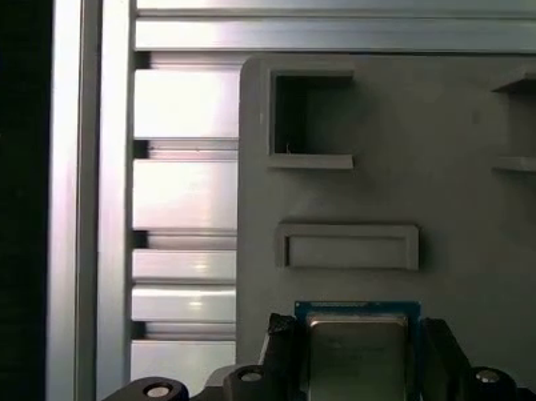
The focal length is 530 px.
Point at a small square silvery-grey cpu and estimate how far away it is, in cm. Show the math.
Position in the image: (359, 351)
Edges: (310, 369), (406, 369)
Span in pixels = 406 - 310 = 96 px
Physical span ~ 2.7 cm
Distance = focal length * physical span / span in pixels = 530 * 2.7 / 96 = 14.9 cm
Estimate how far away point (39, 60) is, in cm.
110.2
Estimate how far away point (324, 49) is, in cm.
23.5
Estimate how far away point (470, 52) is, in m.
0.234
